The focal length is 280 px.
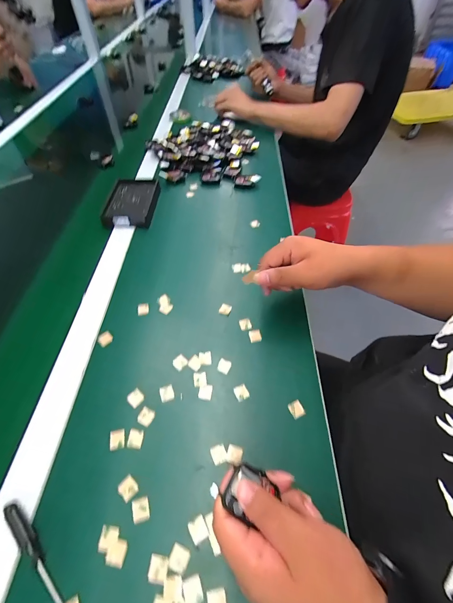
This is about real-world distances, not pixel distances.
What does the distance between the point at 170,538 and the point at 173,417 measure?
0.354 feet

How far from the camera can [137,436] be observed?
313 mm

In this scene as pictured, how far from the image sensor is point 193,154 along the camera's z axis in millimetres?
659

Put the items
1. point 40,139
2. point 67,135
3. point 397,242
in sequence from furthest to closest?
1. point 397,242
2. point 67,135
3. point 40,139

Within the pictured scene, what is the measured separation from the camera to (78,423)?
0.323 m

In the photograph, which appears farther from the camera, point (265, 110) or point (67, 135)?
point (67, 135)

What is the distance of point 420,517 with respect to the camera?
0.217 m

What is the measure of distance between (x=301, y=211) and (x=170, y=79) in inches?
31.29

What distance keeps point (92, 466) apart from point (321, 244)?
35.9 cm

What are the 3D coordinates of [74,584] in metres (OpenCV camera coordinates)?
(-0.130, 0.242, 0.240)

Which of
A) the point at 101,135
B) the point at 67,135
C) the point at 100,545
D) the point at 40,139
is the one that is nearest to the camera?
the point at 100,545

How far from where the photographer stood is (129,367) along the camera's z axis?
0.369m

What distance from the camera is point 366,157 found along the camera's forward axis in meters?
0.955

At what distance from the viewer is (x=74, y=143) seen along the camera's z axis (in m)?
1.342

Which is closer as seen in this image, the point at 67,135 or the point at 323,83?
the point at 323,83

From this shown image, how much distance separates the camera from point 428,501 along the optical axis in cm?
21.9

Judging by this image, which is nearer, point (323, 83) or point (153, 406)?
point (153, 406)

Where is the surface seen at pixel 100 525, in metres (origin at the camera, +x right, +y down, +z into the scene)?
(-0.118, 0.211, 0.265)

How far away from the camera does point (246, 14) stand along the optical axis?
202.6cm

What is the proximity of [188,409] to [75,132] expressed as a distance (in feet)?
5.030

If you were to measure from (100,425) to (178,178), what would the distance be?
0.521m

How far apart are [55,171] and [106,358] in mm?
1254

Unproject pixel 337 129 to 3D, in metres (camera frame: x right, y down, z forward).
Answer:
(0.293, -0.457, 0.746)
